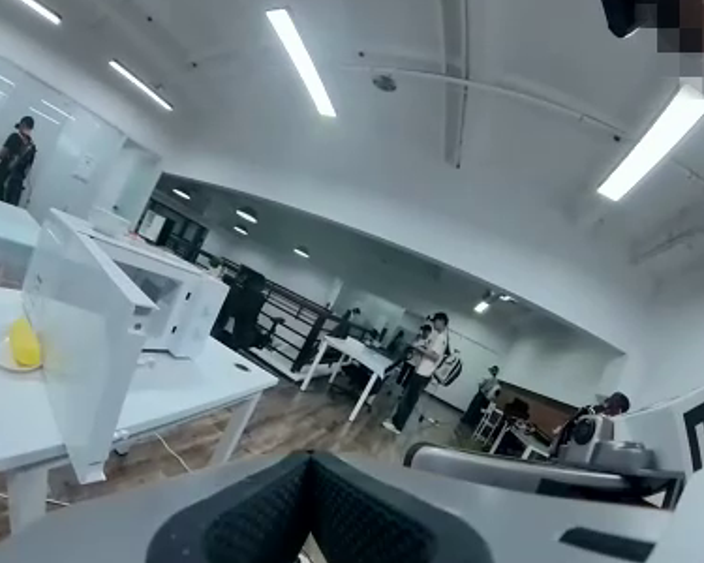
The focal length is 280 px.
1. Point (528, 154) and the door at (85, 336): which of them is farther from the lens?
Comparing point (528, 154) with the door at (85, 336), the object at greater depth is point (528, 154).
2. Seen from the camera, which is farther off, point (288, 124) or point (154, 428)?
Seen from the camera, of point (288, 124) and point (154, 428) the further one is point (288, 124).
3. What is the depth value of point (490, 143) in m? A rough figure will do.
From the viewpoint of this photo, point (490, 143) is 3.0 meters away.
4. how far away is the door at (85, 336) from point (490, 143)
(Unit: m) A rough figure will do.
A string stretched from point (490, 143) to the door at (85, 336) would measure 3.7 meters.
5. What's the camera's distance to point (432, 425) in m? A rough figure will do.
The distance from the camera to point (432, 425) is 4.3 meters.
6. distance camera point (348, 166)
(Unit: m) A rough figure will do.
The image puts point (348, 166) at a depth of 3.9 meters.
7. What depth does the camera see point (485, 222) at in m? A rough figure will do.
From the lens, point (485, 222) is about 3.4 meters away.
